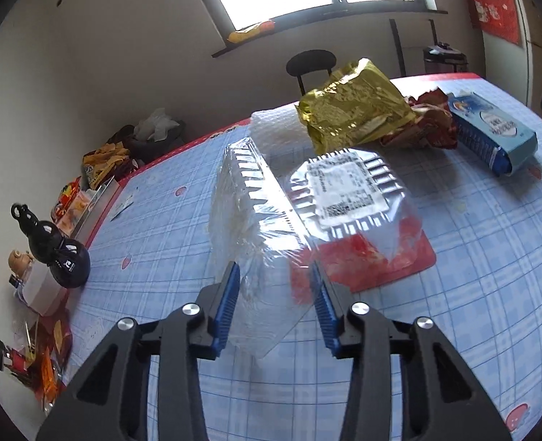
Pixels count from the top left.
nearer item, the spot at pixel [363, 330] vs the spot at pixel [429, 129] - The spot at pixel [363, 330]
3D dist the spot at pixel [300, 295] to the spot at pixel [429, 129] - 218mm
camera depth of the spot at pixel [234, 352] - 160mm
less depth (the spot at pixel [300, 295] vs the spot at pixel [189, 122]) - The spot at pixel [300, 295]
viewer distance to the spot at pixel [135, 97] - 974mm
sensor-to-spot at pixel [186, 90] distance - 1009mm
